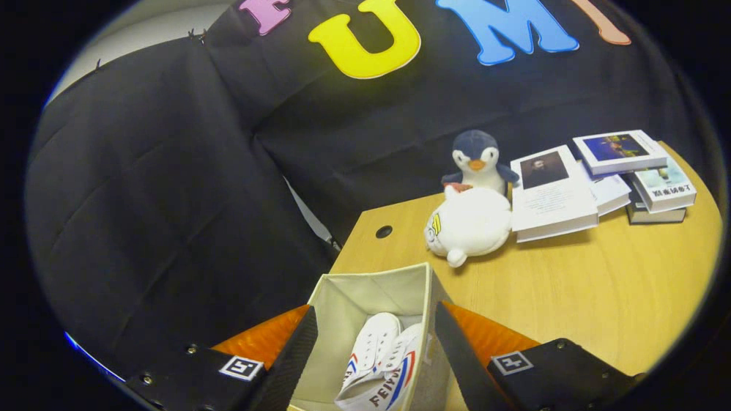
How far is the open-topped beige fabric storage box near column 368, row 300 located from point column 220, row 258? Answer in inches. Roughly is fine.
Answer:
Roughly 25in in a straight line.
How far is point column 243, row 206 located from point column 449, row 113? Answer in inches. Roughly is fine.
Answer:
Roughly 32in in a straight line.
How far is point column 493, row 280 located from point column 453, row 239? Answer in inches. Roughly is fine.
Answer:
Roughly 5in in a straight line.
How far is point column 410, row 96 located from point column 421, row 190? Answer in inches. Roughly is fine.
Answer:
Roughly 15in in a straight line.
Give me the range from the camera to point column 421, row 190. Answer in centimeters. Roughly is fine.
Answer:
The depth is 86cm.
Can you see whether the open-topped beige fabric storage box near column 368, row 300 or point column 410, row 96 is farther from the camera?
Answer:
Point column 410, row 96.
